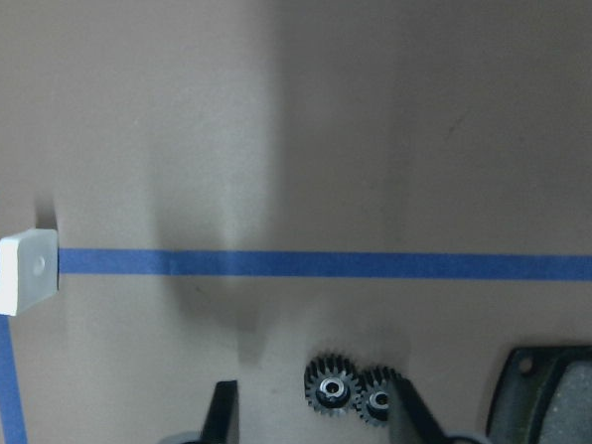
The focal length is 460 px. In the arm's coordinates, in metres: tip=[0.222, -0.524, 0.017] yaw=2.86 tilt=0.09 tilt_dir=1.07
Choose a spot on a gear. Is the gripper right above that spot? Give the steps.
Gear: pixel (332, 387)
Where the gripper would land: (310, 377)
Offset right in the picture ≈ 0.009 m
Offset up in the picture ≈ -0.006 m
Picture right, in the arm's axes = (cos(yaw), sin(yaw)) = (cos(2.86), sin(2.86)) = (-0.961, 0.278)
Picture up, in the arm's axes = (-sin(yaw), cos(yaw)) = (-0.278, -0.961)
Move = offset right * picture right + offset up * picture up = 0.009 * (-0.961, 0.278) + (-0.006) * (-0.278, -0.961) = (-0.007, 0.008) m
Goal = tip + move = (0.222, -0.524) + (-0.007, 0.008) = (0.215, -0.516) m
Distance to move = sqrt((-0.007)^2 + 0.008^2) = 0.011 m
Lined up (within 0.02 m)? 0.011 < 0.02, so yes
